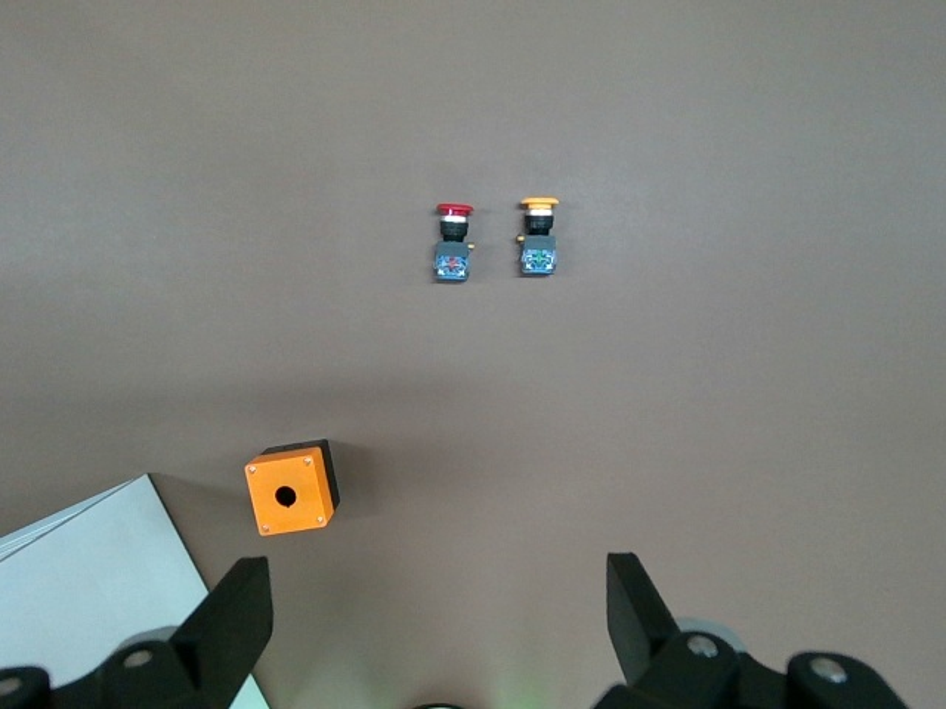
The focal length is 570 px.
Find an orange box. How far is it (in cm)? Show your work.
Location: (290, 479)
Opposite edges: (251, 496), (334, 480)
Size in the image = √((334 - 251)² + (496 - 480)²) = 85 px
True size ≈ 8.4 cm
Distance from the camera = focal length · true size / size in the image = 570 · 8.4 / 85 = 56.3 cm
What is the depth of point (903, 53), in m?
0.581
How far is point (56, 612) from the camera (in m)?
0.459
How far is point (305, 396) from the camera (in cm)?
63.4
